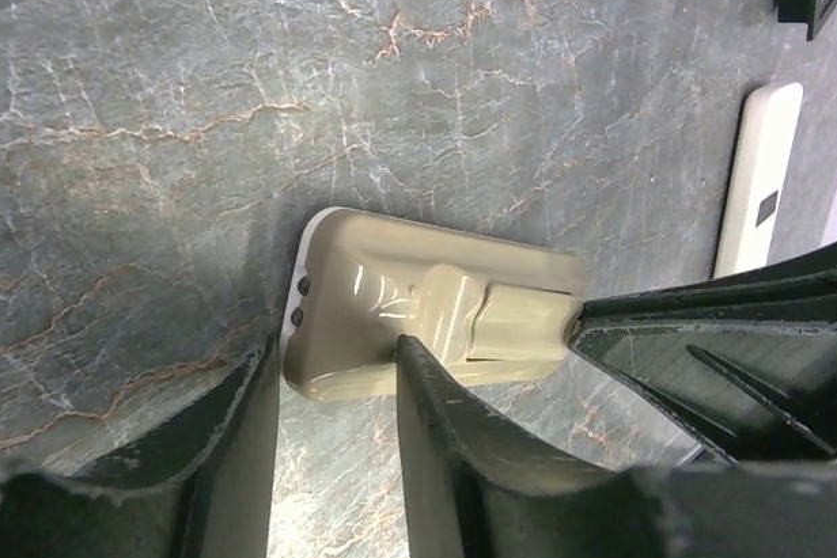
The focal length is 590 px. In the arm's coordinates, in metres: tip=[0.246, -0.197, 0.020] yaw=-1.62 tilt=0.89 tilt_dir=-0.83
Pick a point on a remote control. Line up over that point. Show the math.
Remote control: at (370, 287)
Where the gripper would land: (337, 349)
Error right in the picture ≈ 0.005 m
Error up in the picture ≈ 0.017 m
Picture right, in the arm's axes = (cos(yaw), sin(yaw)) = (cos(-1.62), sin(-1.62)) = (-0.049, -0.999)
Picture up, in the arm's axes = (-sin(yaw), cos(yaw)) = (0.999, -0.049)
Move = error right × picture right + error up × picture up = 0.005 × (-0.049, -0.999) + 0.017 × (0.999, -0.049) = (0.017, -0.006) m
New position = tip + move = (0.246, -0.197) + (0.017, -0.006) = (0.263, -0.203) m
Distance to move = √(0.017² + (-0.006)²) = 0.018 m
Lined up already (within 0.02 m)? 0.018 < 0.02, so yes
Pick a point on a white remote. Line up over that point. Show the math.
White remote: at (760, 171)
Where the gripper would land: (337, 349)
Error right in the picture ≈ 0.323 m
Error up in the picture ≈ 0.019 m
Picture right, in the arm's axes = (cos(yaw), sin(yaw)) = (cos(-1.62), sin(-1.62)) = (-0.049, -0.999)
Picture up, in the arm's axes = (-sin(yaw), cos(yaw)) = (0.999, -0.049)
Move = error right × picture right + error up × picture up = 0.323 × (-0.049, -0.999) + 0.019 × (0.999, -0.049) = (0.003, -0.324) m
New position = tip + move = (0.246, -0.197) + (0.003, -0.324) = (0.249, -0.521) m
Distance to move = √(0.003² + (-0.324)²) = 0.324 m
Lined up already (within 0.02 m)? 0.324 ≥ 0.02, so no
